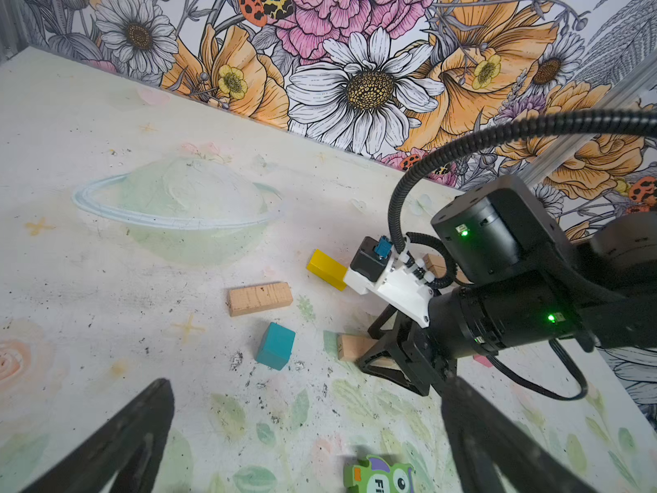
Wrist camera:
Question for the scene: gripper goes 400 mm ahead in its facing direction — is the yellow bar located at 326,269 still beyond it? No.
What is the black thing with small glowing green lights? It is a robot arm with a gripper on its end.
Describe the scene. A black robot arm reaches in from the right over a pale surface decorated with leaves, stars and a ringed planet. Several small blocks lie near its gripper, and a green and purple cartoon-like object with big eyes is at the bottom edge. Behind the surface is a bold floral pattern with orange, pink and white flowers.
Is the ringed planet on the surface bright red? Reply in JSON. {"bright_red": false, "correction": "The ringed planet is pale green with a light blue ring."}
